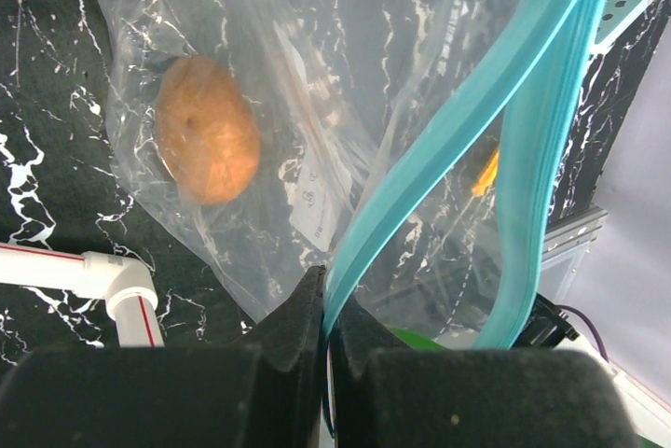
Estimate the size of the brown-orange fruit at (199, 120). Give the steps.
Real size ≈ 9.3 cm
Endpoints: (170, 68), (239, 194)
Apparent size = √((239 - 170)² + (194 - 68)²) = 144 px
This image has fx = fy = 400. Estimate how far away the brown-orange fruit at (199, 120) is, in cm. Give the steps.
Depth = focal length × real size / apparent size = 400 × 9.3 / 144 = 25.8 cm
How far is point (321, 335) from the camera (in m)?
0.086
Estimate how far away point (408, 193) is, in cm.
9.6
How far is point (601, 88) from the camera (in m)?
0.515
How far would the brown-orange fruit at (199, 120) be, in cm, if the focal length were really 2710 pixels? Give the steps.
Depth = focal length × real size / apparent size = 2710 × 9.3 / 144 = 175.0 cm
